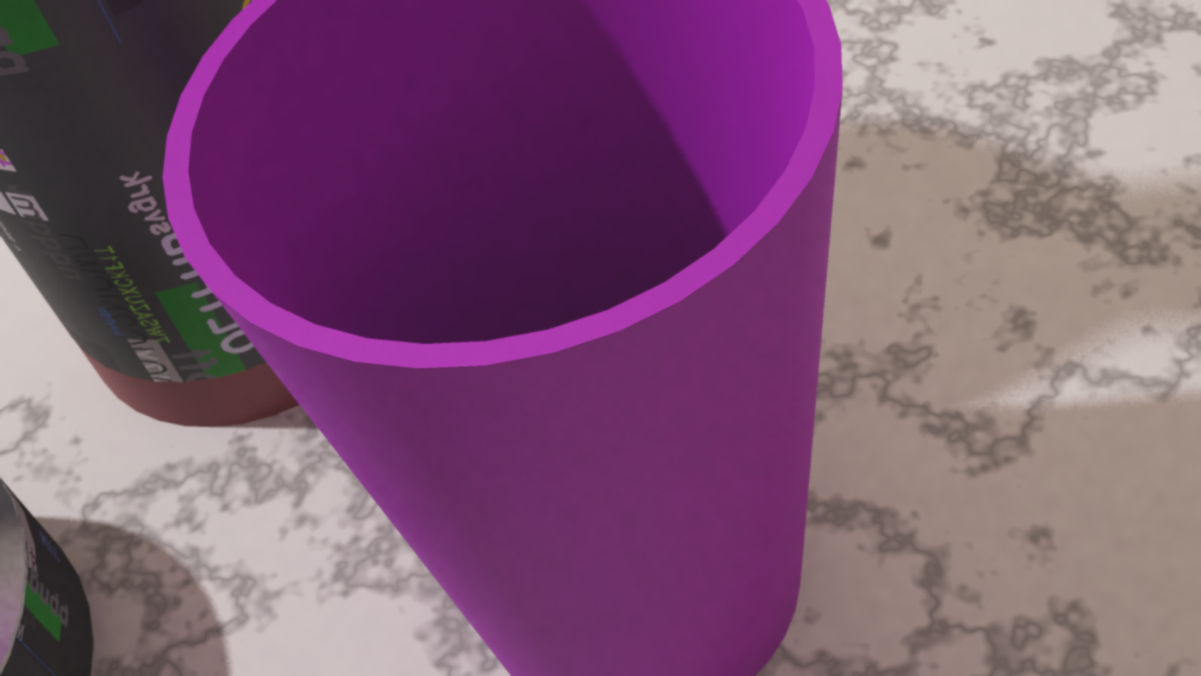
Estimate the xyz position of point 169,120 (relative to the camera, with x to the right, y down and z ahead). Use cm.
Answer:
(-6.7, -3.4, 24.2)

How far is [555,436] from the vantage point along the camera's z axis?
0.542 ft

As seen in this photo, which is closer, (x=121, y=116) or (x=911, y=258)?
(x=121, y=116)

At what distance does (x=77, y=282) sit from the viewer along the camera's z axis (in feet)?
0.877

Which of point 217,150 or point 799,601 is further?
point 799,601

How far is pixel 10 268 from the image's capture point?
1.100 ft

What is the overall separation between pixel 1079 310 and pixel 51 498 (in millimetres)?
195

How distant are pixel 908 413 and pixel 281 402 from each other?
0.117 m

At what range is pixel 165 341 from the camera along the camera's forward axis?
277mm

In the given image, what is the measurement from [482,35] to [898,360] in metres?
0.109

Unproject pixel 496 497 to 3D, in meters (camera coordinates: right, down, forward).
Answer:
(-0.012, 0.018, 0.177)

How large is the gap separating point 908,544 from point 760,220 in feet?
0.382

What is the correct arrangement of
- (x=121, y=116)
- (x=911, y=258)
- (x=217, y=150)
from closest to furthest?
(x=217, y=150), (x=121, y=116), (x=911, y=258)

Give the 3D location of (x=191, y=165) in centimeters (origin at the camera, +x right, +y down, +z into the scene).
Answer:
(-4.7, -2.0, 17.8)

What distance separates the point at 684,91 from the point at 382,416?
7.2 cm

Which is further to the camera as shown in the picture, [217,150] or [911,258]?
[911,258]

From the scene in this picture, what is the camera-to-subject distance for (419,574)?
27.1 centimetres

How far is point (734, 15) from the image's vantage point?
7.68 inches

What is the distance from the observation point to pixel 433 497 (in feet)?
0.597

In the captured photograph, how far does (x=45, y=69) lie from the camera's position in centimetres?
22.7

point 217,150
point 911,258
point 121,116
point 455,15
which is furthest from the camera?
point 911,258

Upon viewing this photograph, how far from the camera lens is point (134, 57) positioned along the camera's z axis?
0.759ft
